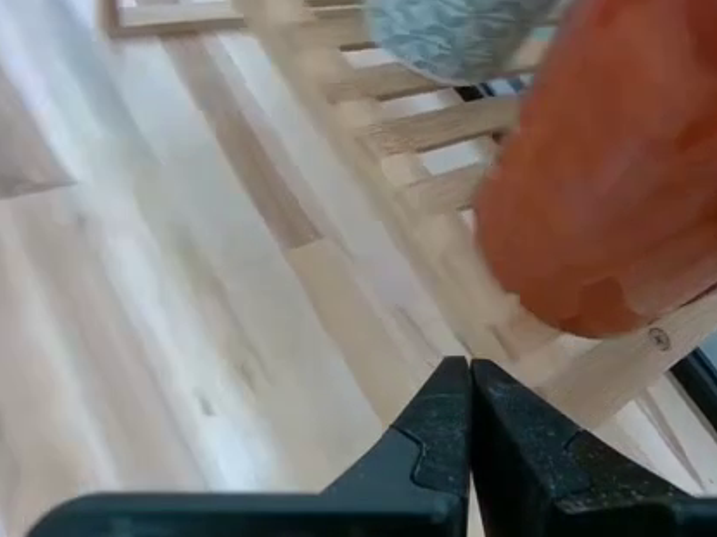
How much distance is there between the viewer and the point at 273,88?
1.522 feet

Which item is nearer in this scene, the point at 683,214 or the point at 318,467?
the point at 683,214

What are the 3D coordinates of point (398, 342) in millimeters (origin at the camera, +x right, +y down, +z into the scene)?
(27, 48, 360)

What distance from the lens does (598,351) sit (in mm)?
177

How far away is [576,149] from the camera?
131 millimetres

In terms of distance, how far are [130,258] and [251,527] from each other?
0.339 meters

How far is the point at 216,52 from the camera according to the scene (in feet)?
1.540

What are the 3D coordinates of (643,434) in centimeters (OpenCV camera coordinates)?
(20.1, 11.7, 37.1)

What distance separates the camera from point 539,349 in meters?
0.171

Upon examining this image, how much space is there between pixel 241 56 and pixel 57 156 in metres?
0.170

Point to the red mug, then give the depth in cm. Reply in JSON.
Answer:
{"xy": [704, 145], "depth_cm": 10.4}

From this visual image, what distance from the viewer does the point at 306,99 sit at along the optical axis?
0.714 feet

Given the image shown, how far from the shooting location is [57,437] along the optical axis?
0.930 feet

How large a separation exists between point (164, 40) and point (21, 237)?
0.682ft

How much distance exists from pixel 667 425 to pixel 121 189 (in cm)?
40.9

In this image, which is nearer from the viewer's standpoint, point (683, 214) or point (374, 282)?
point (683, 214)

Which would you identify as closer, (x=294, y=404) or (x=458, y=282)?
(x=458, y=282)

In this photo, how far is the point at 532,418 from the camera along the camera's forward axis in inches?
2.93
